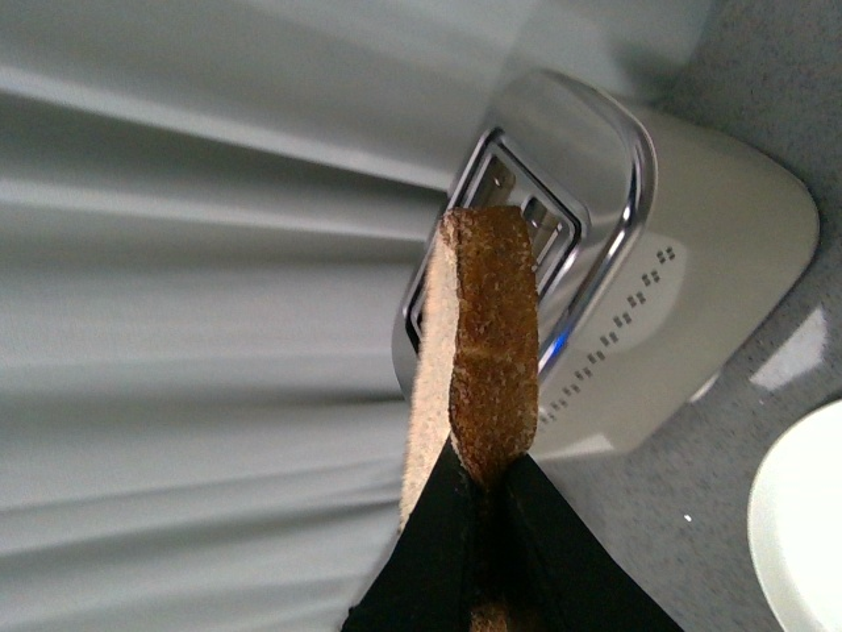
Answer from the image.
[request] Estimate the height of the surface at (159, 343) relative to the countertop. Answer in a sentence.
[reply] Its height is 360mm.
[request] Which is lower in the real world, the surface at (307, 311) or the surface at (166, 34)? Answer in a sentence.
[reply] The surface at (307, 311) is lower.
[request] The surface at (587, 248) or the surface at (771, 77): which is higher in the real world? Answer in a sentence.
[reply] The surface at (587, 248) is higher.
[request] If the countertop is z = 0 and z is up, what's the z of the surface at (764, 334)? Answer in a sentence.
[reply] Its height is 0mm.
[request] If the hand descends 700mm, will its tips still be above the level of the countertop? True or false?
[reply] false
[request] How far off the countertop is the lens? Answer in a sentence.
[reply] The camera is at 370mm.
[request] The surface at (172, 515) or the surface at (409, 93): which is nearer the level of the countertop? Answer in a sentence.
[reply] The surface at (409, 93) is lower.
